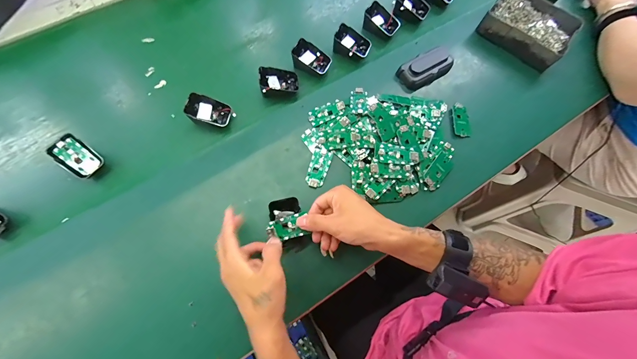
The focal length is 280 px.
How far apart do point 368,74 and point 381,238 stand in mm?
324

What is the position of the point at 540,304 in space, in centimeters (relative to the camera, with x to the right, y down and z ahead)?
(26.2, 14.7, 32.8)

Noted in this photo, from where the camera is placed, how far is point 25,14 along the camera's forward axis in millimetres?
561

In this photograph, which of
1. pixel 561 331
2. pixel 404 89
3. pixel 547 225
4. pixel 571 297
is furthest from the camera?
pixel 547 225

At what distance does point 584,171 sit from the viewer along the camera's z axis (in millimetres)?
705

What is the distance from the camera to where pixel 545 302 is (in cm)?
32.5

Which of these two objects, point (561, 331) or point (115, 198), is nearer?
point (561, 331)

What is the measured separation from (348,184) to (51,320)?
0.448 m

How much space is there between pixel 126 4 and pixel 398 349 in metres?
0.899

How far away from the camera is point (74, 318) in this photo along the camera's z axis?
0.380 meters

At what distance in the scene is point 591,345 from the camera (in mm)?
215

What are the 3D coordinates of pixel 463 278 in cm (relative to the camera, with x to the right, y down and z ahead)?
(17.5, 11.9, 33.7)

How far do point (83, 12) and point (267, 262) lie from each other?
638 millimetres

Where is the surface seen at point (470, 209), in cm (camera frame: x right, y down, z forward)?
(60.9, 11.8, 111.7)

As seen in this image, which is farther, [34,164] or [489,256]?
[34,164]

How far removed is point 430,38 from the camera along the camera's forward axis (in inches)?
21.69

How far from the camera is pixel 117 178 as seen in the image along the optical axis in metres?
0.464

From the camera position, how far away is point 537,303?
1.088ft

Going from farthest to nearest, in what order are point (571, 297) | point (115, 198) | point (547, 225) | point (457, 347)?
point (547, 225)
point (115, 198)
point (457, 347)
point (571, 297)

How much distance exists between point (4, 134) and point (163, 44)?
383mm

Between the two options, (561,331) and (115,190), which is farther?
(115,190)

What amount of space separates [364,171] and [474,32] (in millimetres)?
393

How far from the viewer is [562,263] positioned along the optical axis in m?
0.318
